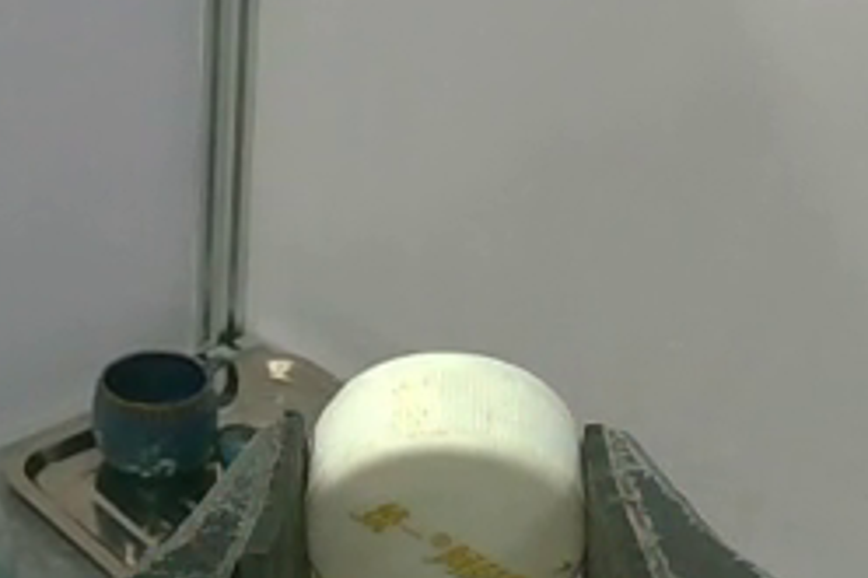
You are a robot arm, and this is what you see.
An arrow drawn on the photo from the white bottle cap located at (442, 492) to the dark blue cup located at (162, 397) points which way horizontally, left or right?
Left.
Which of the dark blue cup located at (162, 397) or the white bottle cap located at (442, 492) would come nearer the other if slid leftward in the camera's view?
The white bottle cap.
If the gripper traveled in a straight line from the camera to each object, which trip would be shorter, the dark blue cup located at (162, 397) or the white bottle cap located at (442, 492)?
The white bottle cap.
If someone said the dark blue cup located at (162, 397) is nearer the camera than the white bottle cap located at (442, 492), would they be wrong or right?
Wrong.
